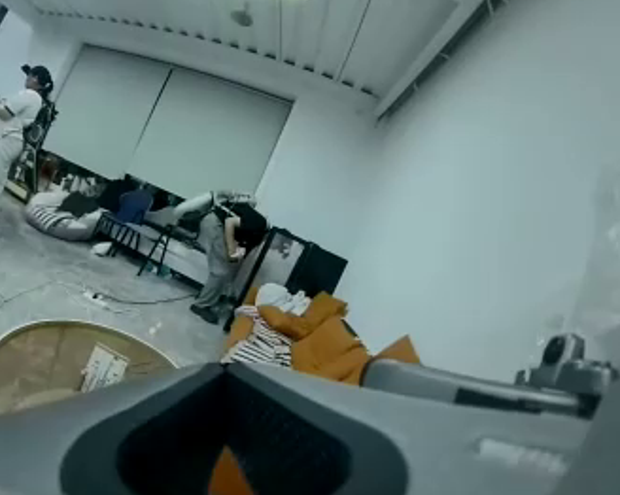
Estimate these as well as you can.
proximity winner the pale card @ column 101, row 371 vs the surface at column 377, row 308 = The pale card @ column 101, row 371.
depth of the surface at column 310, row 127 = 9.5 feet.
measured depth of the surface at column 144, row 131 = 9.4 feet.
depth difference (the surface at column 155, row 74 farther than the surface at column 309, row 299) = 2.0 feet.
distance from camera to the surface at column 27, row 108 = 4.3 feet.
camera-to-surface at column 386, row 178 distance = 8.0 feet.
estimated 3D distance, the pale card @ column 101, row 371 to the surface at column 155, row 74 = 12.2 feet.
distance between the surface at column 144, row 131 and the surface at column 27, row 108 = 5.3 feet.
